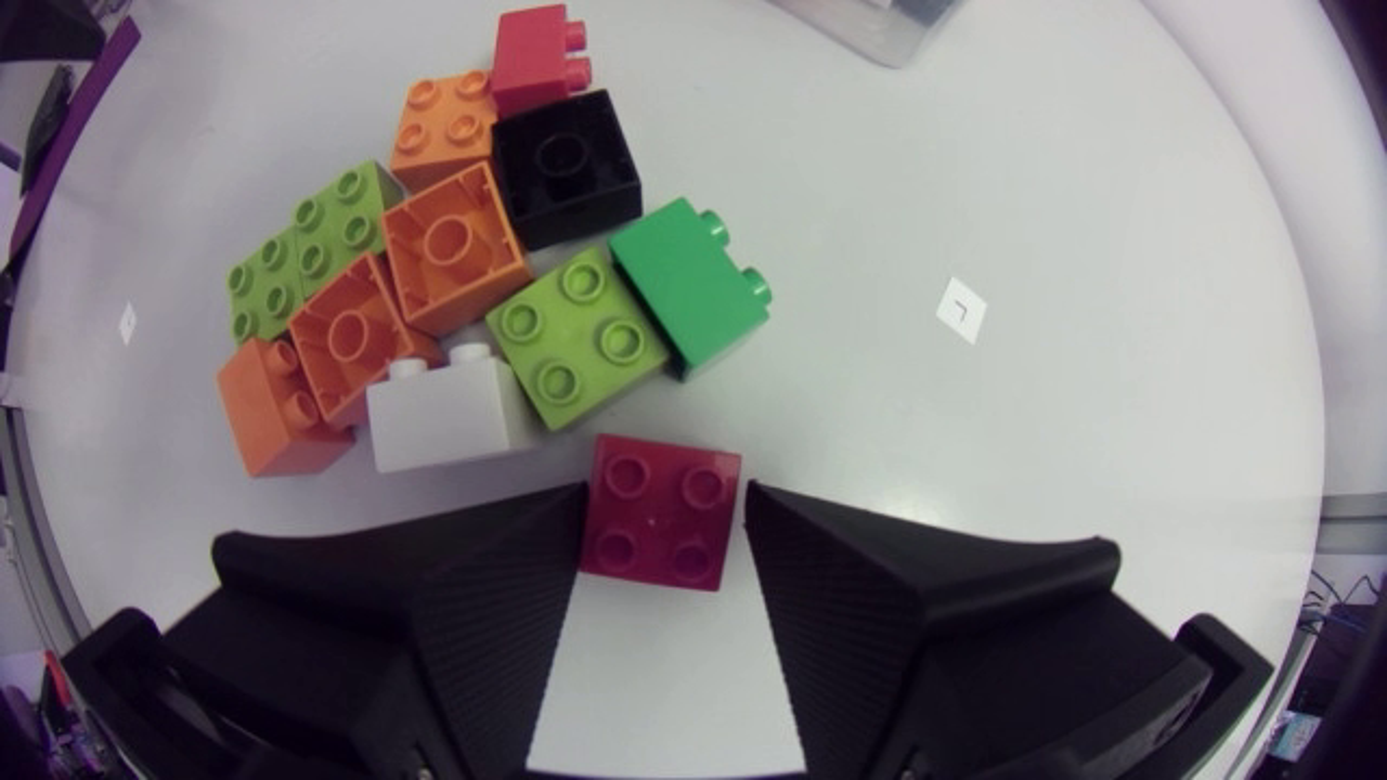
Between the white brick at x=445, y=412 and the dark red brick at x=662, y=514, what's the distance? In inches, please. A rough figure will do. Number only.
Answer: 2
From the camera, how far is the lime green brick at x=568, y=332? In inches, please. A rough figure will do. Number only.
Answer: 4
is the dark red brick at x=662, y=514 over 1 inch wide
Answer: yes
